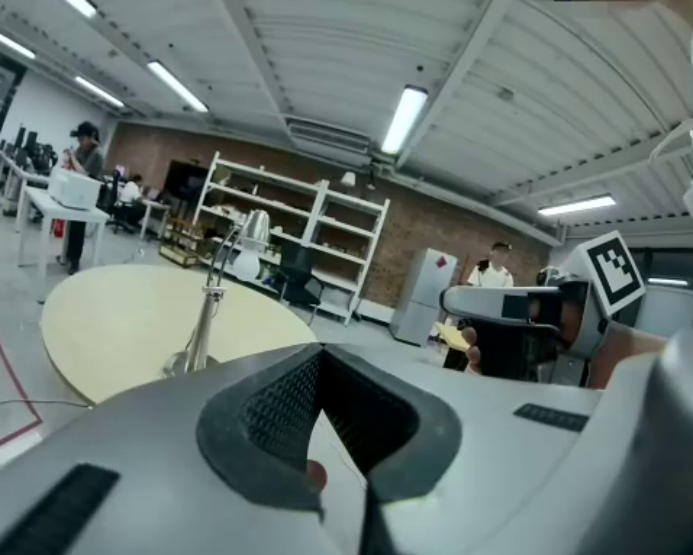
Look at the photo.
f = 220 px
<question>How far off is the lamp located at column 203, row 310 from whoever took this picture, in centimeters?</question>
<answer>around 41.6 cm</answer>
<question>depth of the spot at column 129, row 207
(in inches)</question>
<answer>around 110.3 in</answer>
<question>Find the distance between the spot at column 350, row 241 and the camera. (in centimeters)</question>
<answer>around 370.9 cm</answer>
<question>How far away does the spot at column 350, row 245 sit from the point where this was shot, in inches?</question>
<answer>around 146.4 in</answer>
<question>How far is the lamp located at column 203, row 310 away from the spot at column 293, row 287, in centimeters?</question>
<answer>around 232.1 cm</answer>
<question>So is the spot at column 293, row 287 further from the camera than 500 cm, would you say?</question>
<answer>no</answer>
